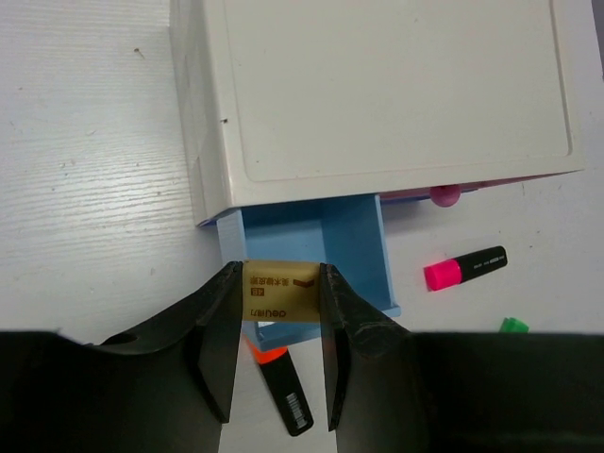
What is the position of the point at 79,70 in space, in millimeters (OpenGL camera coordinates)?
(-166, 123, -282)

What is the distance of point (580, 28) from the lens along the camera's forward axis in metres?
0.49

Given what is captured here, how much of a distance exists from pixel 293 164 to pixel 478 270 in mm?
303

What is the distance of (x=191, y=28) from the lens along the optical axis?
0.589ft

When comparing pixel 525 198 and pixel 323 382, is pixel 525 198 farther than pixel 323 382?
Yes

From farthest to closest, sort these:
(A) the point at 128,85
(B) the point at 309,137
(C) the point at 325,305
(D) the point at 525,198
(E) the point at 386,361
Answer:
(D) the point at 525,198
(A) the point at 128,85
(B) the point at 309,137
(C) the point at 325,305
(E) the point at 386,361

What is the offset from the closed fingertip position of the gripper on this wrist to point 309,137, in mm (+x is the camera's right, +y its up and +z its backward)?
(12, 59, -20)

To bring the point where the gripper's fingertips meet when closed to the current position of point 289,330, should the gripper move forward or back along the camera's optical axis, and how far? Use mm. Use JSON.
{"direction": "forward", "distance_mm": 30}

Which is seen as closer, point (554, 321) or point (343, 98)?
point (343, 98)

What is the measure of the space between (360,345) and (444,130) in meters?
0.16

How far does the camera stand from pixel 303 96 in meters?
0.17

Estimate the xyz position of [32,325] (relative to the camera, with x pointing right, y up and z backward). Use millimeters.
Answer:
(-189, -68, -264)

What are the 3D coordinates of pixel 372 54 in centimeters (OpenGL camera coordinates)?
(3.8, 8.7, -18.3)

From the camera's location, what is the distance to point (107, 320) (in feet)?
0.92

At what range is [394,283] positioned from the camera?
0.37 m

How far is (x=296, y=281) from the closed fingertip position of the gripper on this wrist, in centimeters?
0.7

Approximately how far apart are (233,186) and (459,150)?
0.12m

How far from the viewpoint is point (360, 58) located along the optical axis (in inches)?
7.11

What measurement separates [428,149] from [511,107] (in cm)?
6.7

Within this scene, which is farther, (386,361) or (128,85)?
(128,85)

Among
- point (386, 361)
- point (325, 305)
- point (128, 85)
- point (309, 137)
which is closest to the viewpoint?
point (386, 361)

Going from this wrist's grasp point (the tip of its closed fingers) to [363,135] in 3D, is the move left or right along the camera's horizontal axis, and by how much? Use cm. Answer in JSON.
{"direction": "right", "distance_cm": 3.9}

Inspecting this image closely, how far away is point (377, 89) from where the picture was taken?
0.601 feet

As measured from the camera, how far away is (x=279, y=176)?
0.16 metres

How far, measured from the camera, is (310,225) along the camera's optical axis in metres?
0.25

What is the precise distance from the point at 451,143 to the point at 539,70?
0.287 feet

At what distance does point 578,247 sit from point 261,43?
0.49 metres
